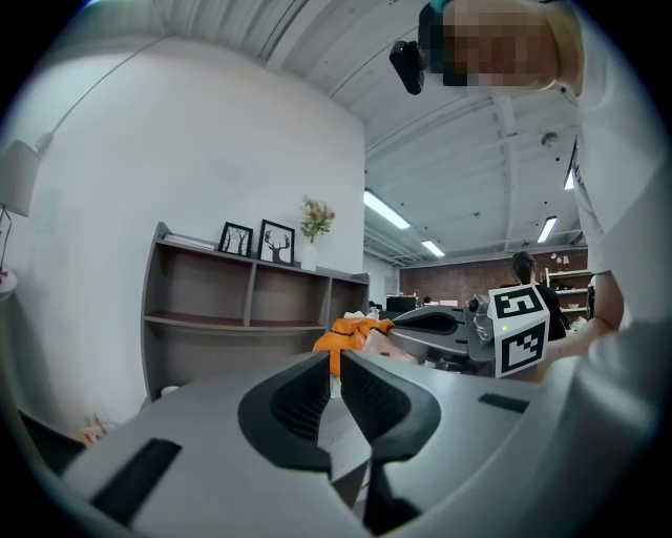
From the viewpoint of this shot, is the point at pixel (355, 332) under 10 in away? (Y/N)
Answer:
Y
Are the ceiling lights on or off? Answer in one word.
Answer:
On
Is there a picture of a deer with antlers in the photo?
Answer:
Yes, there is
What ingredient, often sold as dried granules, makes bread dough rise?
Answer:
Yeast
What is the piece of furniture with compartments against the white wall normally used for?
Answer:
Storing or displaying things
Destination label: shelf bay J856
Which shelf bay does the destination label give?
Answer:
J856
